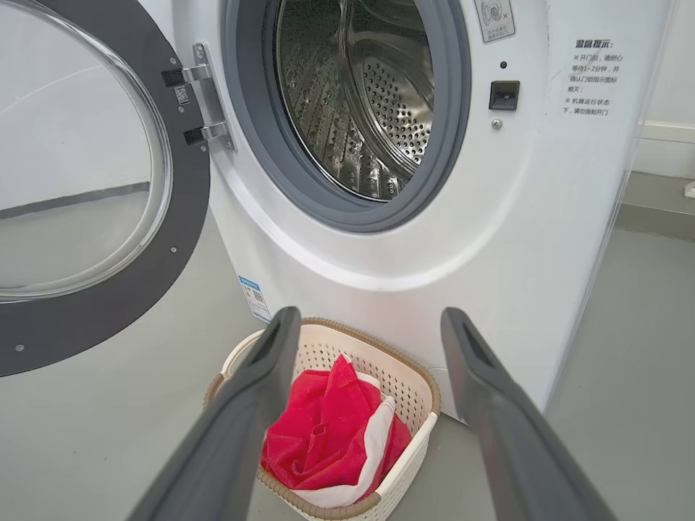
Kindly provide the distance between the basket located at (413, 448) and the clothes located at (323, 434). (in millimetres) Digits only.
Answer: 134
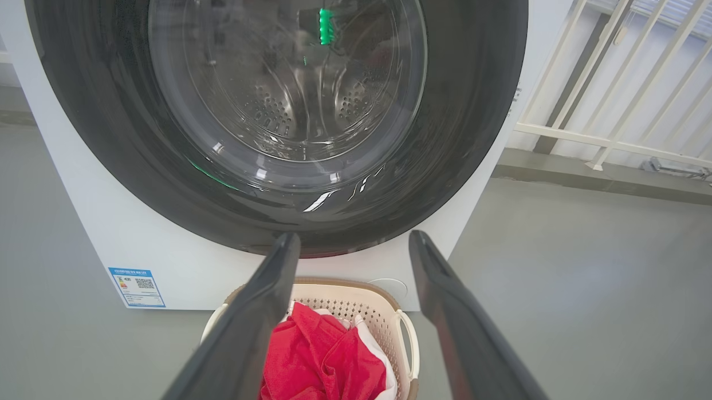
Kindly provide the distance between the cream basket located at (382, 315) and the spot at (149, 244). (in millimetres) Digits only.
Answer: 407
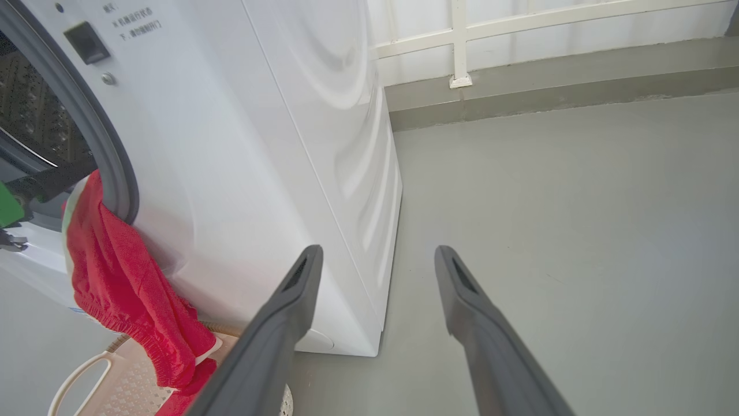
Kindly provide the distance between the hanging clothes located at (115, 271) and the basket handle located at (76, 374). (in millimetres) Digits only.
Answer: 232
